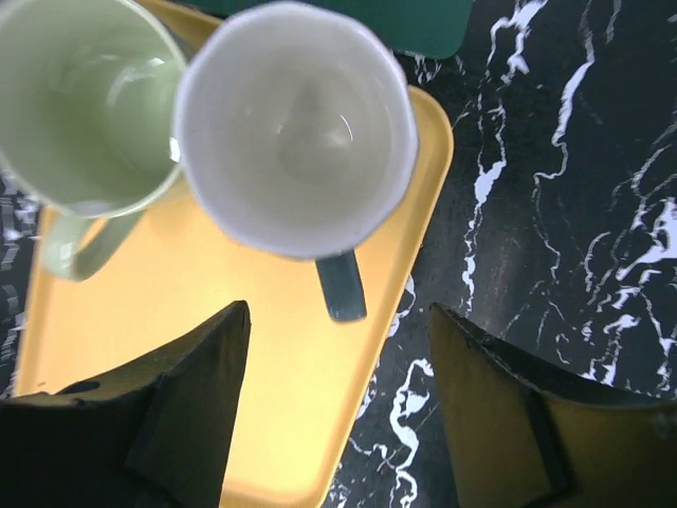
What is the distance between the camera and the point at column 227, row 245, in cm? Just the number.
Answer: 26.0
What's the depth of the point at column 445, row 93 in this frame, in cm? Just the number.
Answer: 24.3
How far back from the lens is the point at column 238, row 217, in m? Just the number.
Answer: 0.149
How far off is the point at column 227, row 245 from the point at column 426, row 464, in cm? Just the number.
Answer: 21.0
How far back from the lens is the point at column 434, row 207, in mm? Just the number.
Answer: 246
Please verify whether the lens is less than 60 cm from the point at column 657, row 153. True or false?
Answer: True
